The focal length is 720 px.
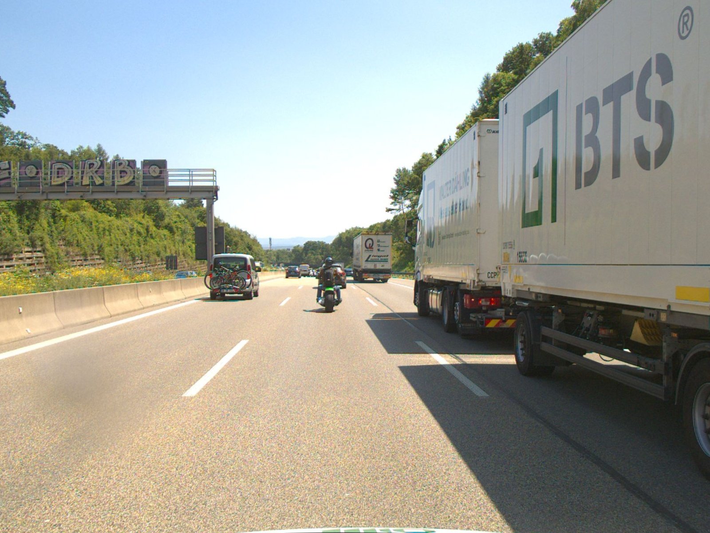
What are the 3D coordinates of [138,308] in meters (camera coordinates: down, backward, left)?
(1.26, -22.12, 6.74)

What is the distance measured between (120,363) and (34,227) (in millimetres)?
68646

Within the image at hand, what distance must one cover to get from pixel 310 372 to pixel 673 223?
558 centimetres

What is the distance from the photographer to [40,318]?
14.9 meters

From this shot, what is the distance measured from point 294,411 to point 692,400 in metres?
3.69

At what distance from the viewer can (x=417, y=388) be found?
8918 mm

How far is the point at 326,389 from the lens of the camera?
8.67 meters

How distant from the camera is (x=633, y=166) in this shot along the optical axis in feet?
21.5

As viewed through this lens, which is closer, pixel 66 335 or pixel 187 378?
pixel 187 378

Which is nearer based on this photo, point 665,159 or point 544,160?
point 665,159

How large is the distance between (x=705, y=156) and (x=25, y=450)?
18.8 feet

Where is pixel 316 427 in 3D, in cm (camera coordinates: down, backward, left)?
(143, -672, 36)

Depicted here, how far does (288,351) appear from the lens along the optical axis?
40.8 feet

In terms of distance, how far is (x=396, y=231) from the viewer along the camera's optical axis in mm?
59104

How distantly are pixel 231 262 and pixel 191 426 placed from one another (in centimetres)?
2204

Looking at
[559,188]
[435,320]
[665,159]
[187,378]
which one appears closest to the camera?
[665,159]

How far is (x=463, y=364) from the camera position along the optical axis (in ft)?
36.1

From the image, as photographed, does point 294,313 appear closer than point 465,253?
No

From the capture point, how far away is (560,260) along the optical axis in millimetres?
8615

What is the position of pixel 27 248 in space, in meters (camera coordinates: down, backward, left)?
(-1.72, -70.22, 32.43)

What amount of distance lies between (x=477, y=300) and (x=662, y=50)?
763 cm

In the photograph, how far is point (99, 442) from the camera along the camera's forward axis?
612 centimetres

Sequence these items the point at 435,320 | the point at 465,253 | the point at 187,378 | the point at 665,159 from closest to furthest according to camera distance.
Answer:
the point at 665,159 < the point at 187,378 < the point at 465,253 < the point at 435,320
